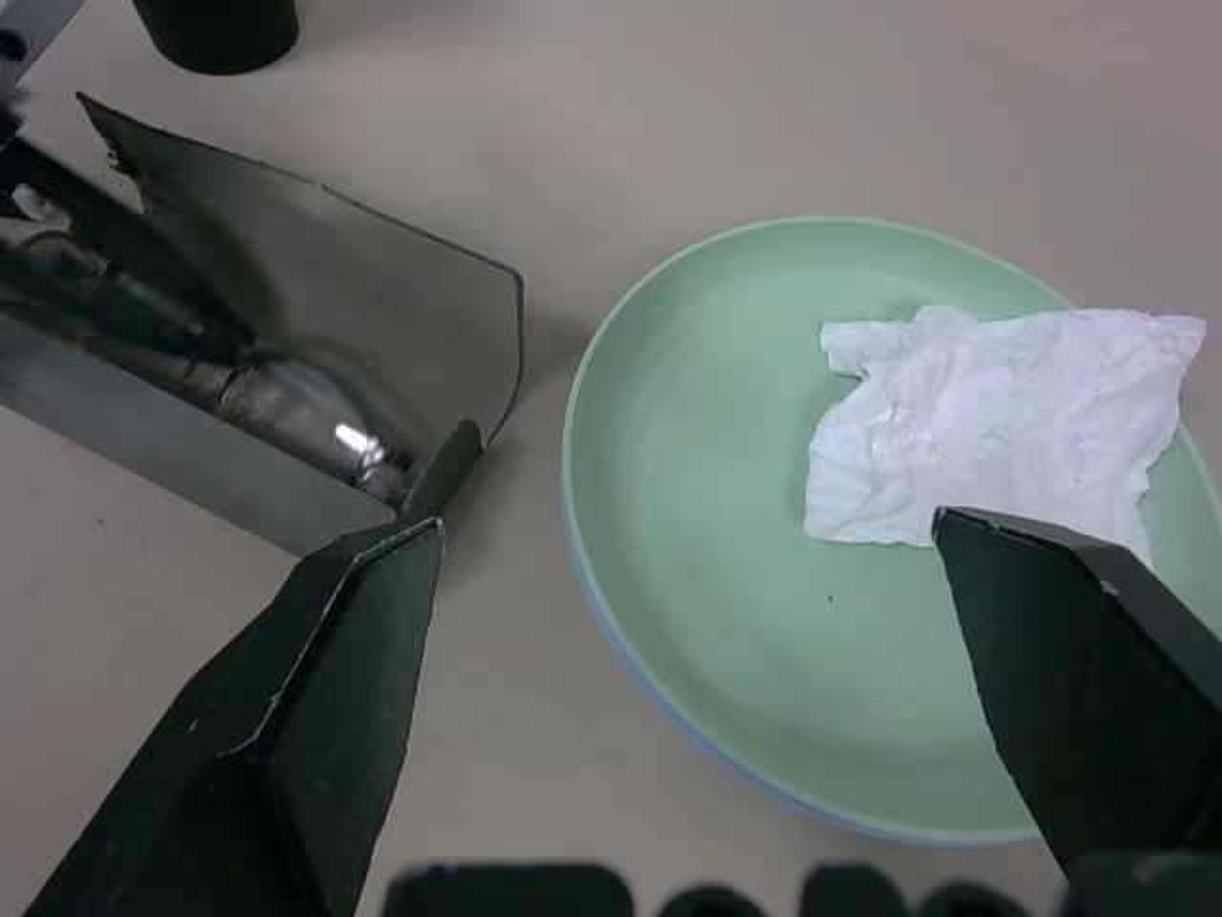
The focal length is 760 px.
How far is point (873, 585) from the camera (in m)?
0.218
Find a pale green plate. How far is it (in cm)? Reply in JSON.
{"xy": [808, 658], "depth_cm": 20.5}
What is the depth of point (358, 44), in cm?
31.6
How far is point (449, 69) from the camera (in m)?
0.316
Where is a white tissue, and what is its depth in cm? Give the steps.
Pixel: (1041, 415)
Opposite edges: (824, 416), (1171, 438)
Size in pixels = sqrt((1171 - 824)**2 + (438 - 416)**2) = 348 px
True size ~ 10.1 cm
Depth = focal length * true size / size in pixels = 760 * 10.1 / 348 = 22.1 cm
